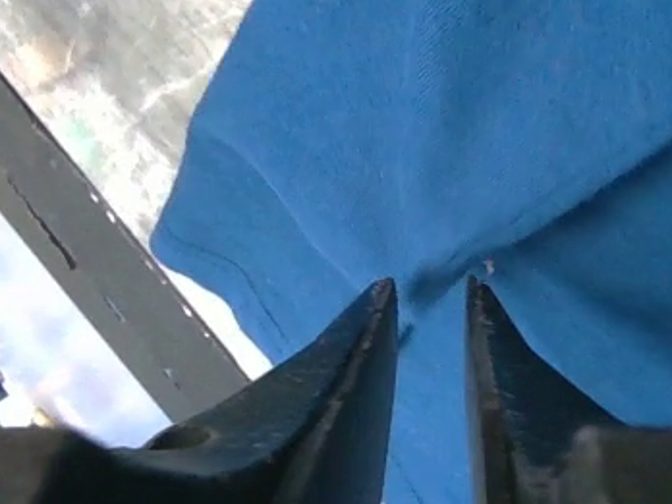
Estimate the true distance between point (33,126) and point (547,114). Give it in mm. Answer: 285
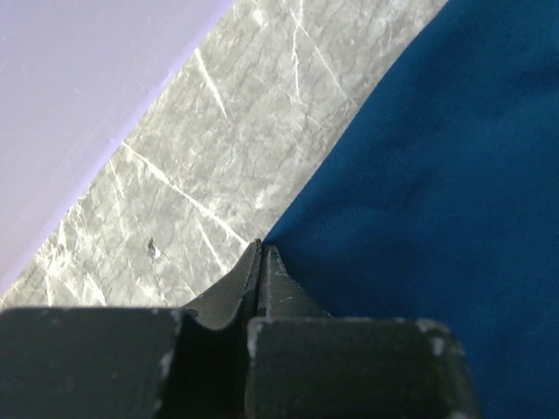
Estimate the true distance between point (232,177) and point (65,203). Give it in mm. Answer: 157
